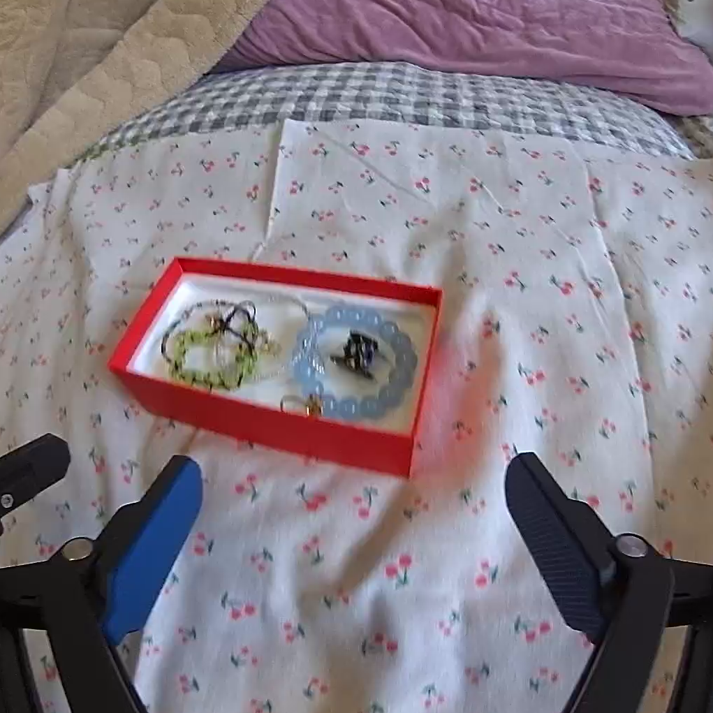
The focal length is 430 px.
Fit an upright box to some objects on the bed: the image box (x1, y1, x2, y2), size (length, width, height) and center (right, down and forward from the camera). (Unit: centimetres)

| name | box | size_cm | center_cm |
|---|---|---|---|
| red jewelry box | [108, 258, 442, 476] | [19.2, 10.5, 4.2] | [-5.4, -0.2, 24.9] |

